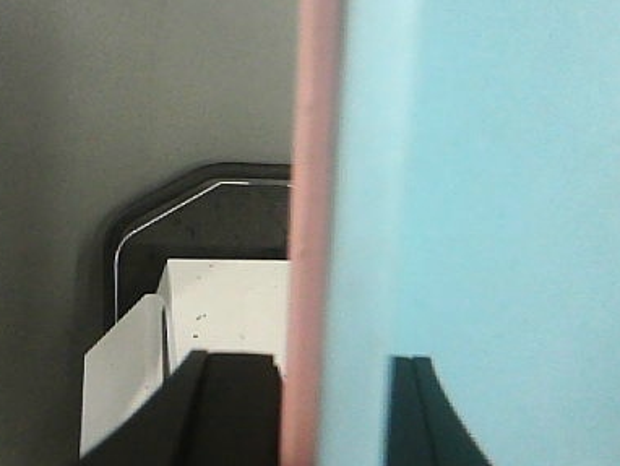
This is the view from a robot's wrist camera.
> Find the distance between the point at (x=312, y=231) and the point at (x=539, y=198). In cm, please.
9.5
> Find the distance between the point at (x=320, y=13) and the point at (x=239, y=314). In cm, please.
82.5
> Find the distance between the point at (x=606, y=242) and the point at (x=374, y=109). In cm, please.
10.8
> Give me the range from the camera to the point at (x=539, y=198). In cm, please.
17.4
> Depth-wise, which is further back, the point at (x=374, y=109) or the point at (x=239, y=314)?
point at (x=239, y=314)
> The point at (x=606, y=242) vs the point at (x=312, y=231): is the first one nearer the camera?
No.
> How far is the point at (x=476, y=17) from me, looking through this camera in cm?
16.4
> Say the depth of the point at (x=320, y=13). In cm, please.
9.2
